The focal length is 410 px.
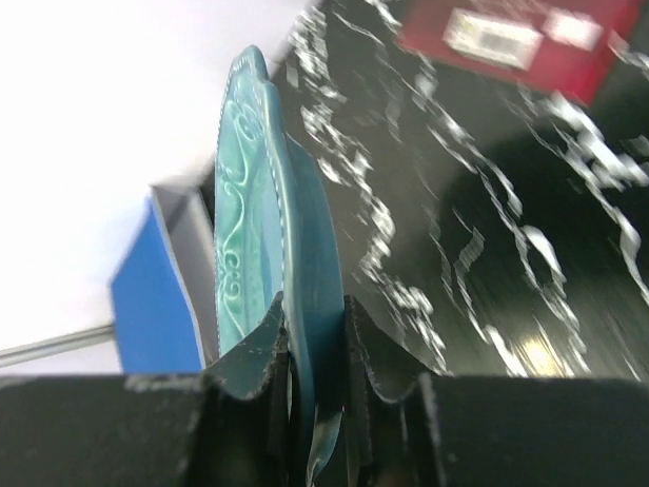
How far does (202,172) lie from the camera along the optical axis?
0.548m

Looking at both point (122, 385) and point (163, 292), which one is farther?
point (163, 292)

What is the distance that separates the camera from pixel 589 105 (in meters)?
0.226

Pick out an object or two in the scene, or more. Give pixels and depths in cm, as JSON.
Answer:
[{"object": "red card", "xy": [522, 37], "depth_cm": 24.0}]

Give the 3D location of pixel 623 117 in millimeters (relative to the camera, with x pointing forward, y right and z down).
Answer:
(215, 157, -66)

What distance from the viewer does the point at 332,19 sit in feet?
1.184

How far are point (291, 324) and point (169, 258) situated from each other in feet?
1.444

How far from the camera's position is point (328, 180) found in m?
0.383

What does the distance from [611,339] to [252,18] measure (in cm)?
36.2

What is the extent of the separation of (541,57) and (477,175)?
0.253 ft

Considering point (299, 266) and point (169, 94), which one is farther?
point (169, 94)

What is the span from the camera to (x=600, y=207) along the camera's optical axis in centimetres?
22.6

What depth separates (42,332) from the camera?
83.8 cm

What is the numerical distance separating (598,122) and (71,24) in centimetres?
35.9

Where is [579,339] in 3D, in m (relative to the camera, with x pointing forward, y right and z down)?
(0.240, 0.150, 0.057)

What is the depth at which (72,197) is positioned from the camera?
1.583 ft

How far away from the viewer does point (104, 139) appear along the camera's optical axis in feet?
1.381

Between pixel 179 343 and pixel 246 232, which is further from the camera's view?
pixel 179 343
